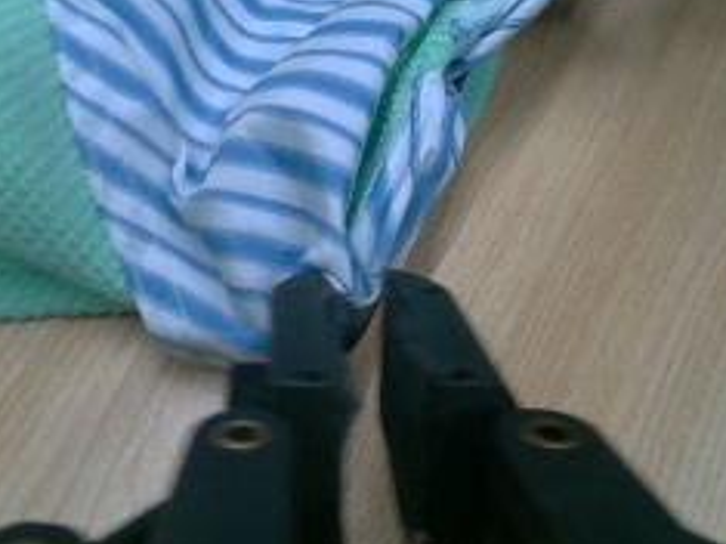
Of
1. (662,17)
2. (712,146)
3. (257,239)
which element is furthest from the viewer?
(662,17)

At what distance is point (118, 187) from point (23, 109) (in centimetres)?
1.9

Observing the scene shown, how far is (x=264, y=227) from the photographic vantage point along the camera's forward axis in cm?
10.5

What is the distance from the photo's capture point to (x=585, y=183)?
0.16m

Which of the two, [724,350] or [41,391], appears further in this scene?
[724,350]

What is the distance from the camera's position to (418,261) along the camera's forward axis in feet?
0.47

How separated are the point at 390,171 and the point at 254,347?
0.127ft

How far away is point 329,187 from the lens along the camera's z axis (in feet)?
0.34

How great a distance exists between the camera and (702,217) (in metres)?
0.16

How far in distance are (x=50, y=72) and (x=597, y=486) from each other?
0.10m

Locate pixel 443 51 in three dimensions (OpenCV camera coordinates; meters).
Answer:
(0.015, -0.042, 0.133)

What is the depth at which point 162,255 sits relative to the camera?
106 millimetres

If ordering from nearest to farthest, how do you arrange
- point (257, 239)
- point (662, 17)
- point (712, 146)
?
1. point (257, 239)
2. point (712, 146)
3. point (662, 17)

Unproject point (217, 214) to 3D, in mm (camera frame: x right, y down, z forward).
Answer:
(-24, -9, 107)

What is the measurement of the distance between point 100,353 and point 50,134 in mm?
43

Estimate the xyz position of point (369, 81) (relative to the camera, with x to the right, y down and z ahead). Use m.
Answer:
(0.001, -0.031, 0.113)

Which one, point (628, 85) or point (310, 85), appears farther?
point (628, 85)

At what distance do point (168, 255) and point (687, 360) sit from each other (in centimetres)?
10.4

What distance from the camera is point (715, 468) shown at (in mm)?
130

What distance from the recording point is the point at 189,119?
0.13 metres

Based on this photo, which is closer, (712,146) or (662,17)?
(712,146)

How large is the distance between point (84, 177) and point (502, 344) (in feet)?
0.28

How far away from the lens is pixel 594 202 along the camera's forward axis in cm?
15.8
